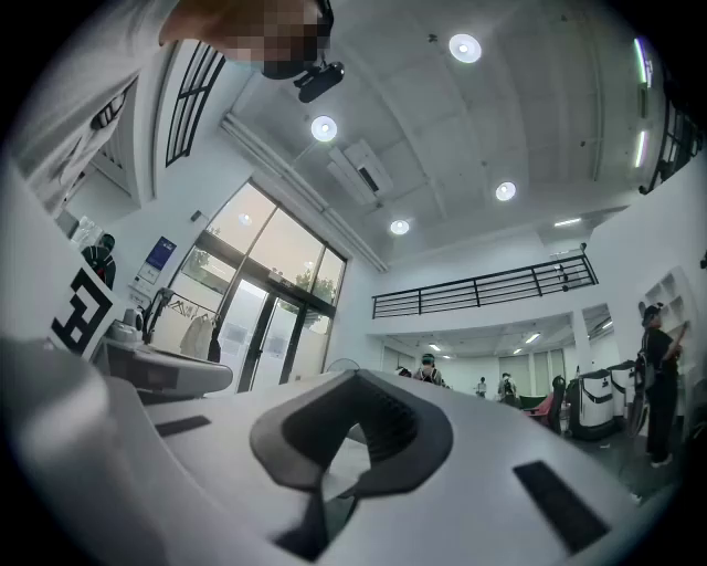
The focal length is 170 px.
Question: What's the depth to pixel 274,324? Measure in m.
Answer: Somewhere near 3.286 m.

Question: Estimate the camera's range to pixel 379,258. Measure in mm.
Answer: About 5811 mm.

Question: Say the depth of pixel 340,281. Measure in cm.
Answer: I'd estimate 518.1 cm.

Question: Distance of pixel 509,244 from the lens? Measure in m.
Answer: I'd say 3.451 m.

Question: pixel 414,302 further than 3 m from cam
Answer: yes

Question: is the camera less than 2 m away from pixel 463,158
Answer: no

